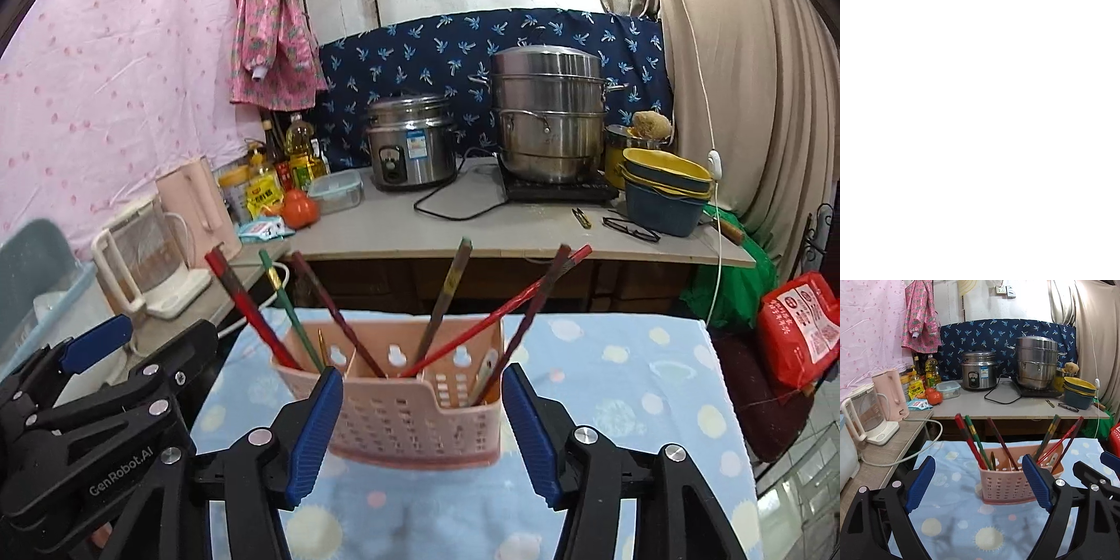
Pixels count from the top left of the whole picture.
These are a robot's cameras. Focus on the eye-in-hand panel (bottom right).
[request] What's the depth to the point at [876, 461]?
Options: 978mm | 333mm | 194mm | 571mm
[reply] 333mm
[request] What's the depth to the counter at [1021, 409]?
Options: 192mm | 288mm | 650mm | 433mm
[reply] 650mm
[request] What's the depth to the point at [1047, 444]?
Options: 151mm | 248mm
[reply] 248mm
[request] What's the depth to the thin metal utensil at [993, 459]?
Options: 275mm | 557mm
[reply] 275mm
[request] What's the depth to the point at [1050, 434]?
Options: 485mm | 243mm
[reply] 243mm
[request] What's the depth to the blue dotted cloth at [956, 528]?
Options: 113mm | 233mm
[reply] 233mm
